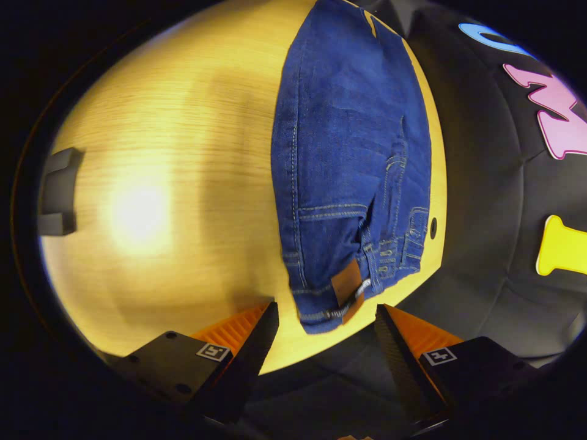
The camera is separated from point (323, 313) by 16 cm.
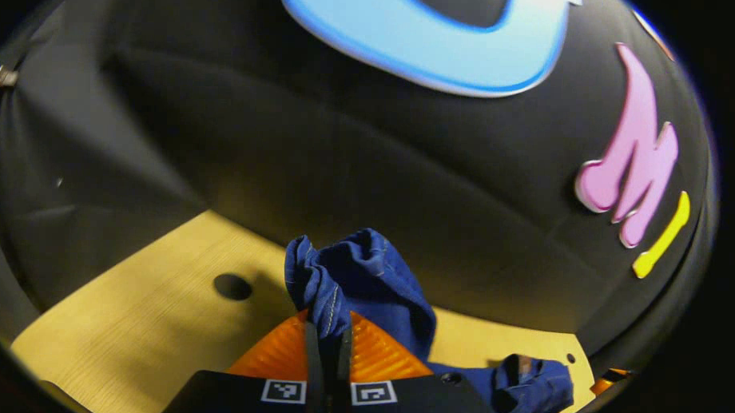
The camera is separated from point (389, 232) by 28 cm.
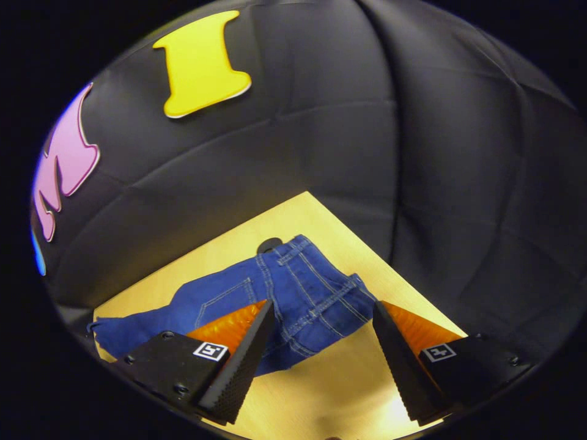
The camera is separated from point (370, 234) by 53 cm.
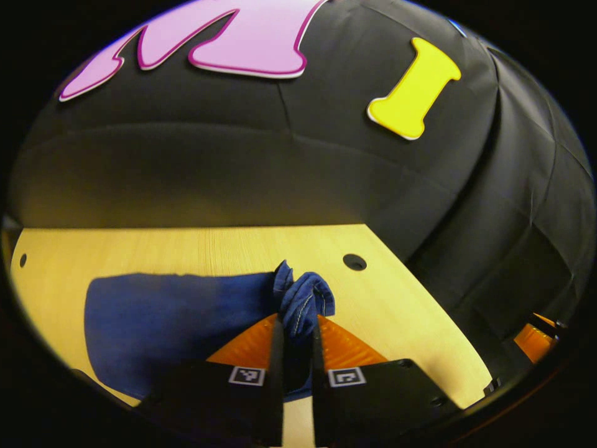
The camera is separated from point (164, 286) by 17 cm.
